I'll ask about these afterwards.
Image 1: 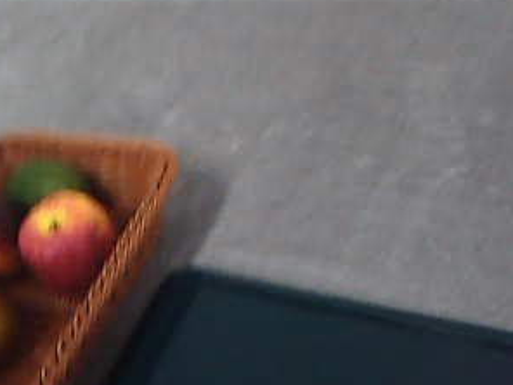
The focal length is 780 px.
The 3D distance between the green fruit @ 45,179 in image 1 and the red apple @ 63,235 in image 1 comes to 78 mm.
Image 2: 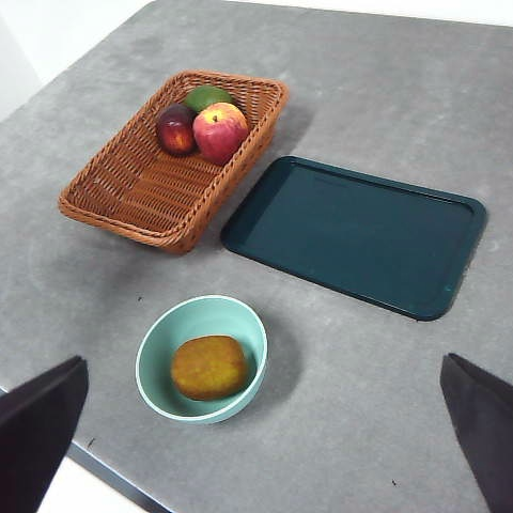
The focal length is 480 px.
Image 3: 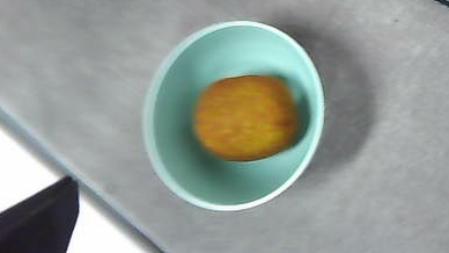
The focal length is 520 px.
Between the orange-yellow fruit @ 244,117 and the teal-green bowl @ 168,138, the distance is 52 mm.
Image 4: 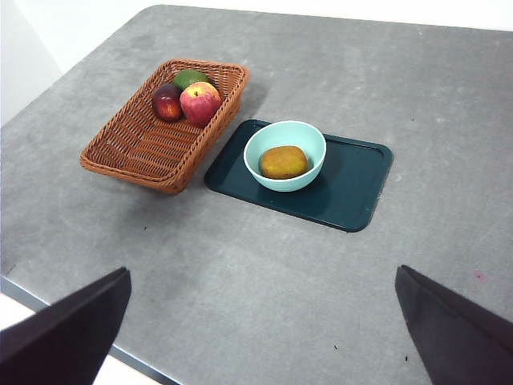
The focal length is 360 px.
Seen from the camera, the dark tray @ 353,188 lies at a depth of 528 mm.
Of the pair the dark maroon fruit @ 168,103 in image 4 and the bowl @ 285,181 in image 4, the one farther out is the dark maroon fruit.
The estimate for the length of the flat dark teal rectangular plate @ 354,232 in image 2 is 269 mm.
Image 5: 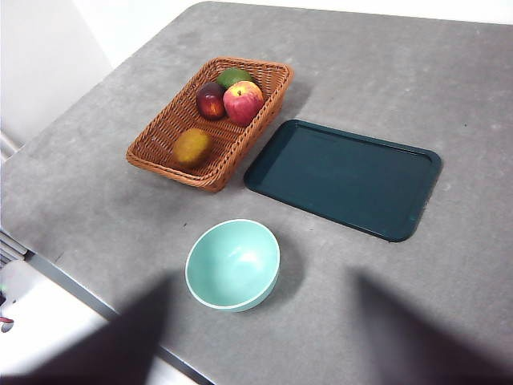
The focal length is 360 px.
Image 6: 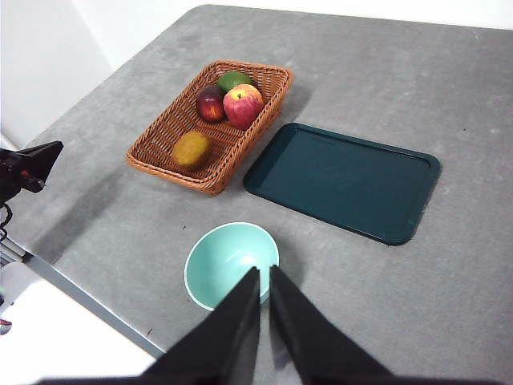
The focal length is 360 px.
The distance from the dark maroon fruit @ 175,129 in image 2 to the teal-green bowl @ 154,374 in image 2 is 333 mm.
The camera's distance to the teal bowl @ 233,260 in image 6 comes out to 486 mm.
